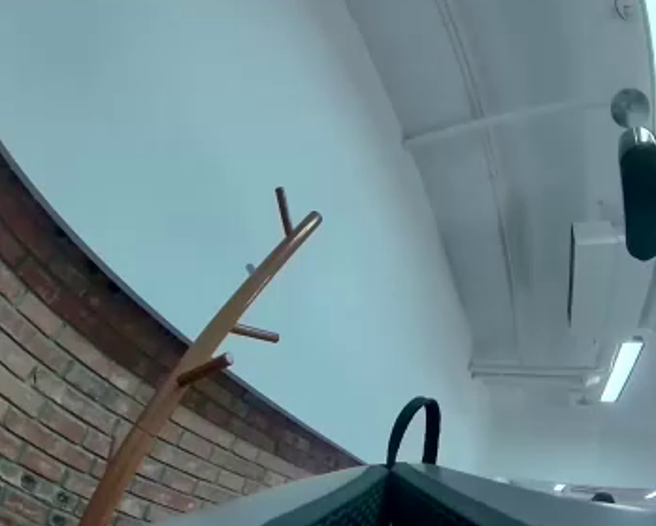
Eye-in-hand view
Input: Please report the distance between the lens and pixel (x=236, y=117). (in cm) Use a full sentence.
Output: Seen from the camera, pixel (x=236, y=117) lies at a depth of 92.7 cm.
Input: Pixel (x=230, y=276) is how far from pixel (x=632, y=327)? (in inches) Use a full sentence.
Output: Taking depth into account, pixel (x=632, y=327) and pixel (x=230, y=276) are 98.1 in apart.
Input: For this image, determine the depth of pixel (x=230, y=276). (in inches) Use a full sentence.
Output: From where the picture was taken, pixel (x=230, y=276) is about 33.3 in away.
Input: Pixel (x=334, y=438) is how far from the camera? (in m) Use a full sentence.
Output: In camera coordinates, pixel (x=334, y=438) has a depth of 1.040 m.
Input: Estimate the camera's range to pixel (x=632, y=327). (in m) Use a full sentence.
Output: Pixel (x=632, y=327) sits 1.306 m from the camera.
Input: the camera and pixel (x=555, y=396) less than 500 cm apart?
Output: Yes
